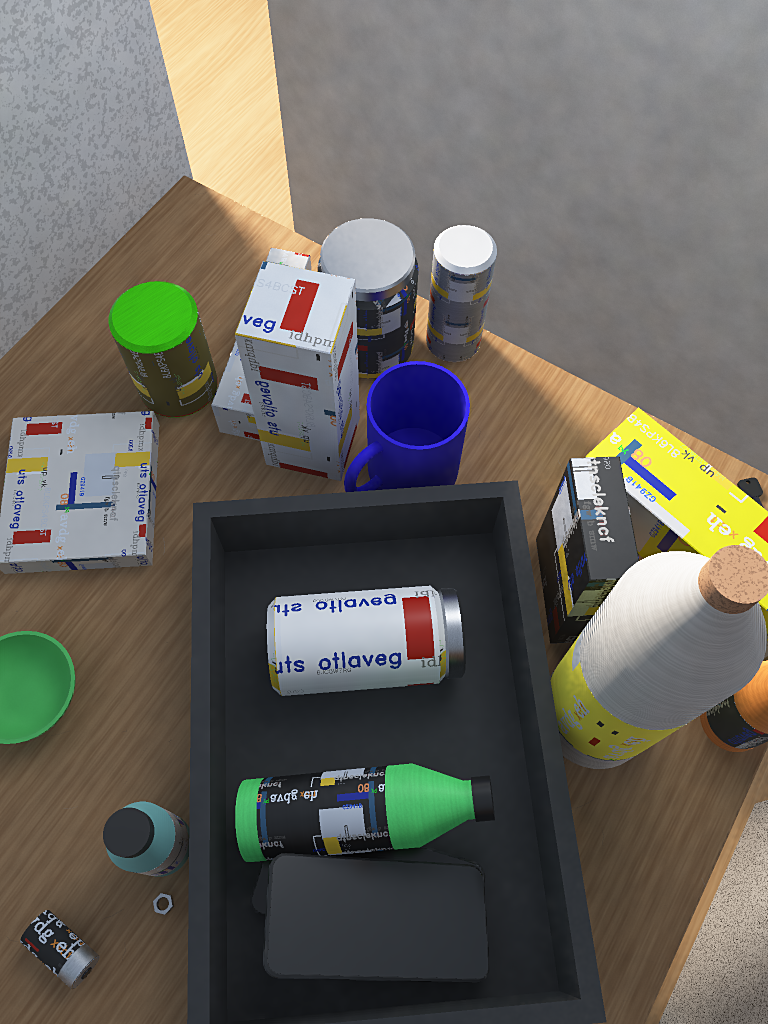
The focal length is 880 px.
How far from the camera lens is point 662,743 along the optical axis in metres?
0.69

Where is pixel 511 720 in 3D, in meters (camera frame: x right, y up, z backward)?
(0.101, -0.166, -0.695)

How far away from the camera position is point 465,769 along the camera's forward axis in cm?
67.9

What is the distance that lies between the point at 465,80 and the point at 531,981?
2.662 ft

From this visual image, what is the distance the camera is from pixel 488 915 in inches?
25.04

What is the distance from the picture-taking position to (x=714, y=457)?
0.80 metres

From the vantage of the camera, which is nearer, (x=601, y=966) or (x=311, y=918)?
(x=311, y=918)

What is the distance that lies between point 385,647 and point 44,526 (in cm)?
31.5

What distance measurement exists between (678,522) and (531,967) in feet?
1.14

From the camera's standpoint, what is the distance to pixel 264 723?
2.273 feet

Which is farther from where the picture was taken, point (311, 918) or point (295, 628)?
point (295, 628)

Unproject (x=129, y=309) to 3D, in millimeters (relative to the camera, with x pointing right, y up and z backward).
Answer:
(-212, 169, -730)

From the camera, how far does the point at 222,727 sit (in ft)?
2.22

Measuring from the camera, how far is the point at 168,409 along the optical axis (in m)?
0.80

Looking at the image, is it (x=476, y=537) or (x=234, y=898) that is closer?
(x=234, y=898)

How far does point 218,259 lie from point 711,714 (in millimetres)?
630

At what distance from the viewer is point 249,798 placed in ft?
2.00
